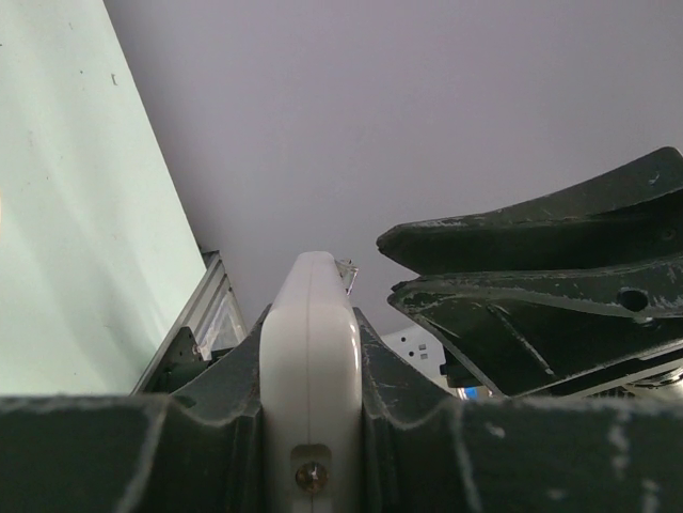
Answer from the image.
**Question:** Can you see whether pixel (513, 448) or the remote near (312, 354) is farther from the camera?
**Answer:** The remote near (312, 354)

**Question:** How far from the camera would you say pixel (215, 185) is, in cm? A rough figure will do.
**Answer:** 76 cm

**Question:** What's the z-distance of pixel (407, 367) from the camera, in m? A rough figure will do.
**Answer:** 0.09 m

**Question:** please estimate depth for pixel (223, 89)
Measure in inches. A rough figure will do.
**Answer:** 27 in

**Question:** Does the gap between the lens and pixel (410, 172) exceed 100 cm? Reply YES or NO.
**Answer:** NO

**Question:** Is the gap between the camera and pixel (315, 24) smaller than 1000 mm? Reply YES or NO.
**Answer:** YES

